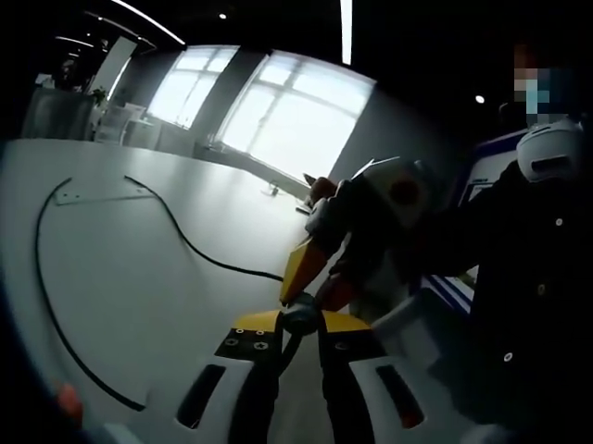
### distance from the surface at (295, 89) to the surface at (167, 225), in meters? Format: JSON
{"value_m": 2.836}

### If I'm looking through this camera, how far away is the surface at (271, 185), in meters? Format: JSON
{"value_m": 1.612}

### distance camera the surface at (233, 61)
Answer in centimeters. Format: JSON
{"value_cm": 248.8}

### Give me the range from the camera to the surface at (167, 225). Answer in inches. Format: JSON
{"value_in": 13.8}

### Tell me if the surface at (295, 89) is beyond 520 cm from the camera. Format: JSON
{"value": false}

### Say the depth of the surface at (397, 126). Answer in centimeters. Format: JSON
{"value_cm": 203.8}

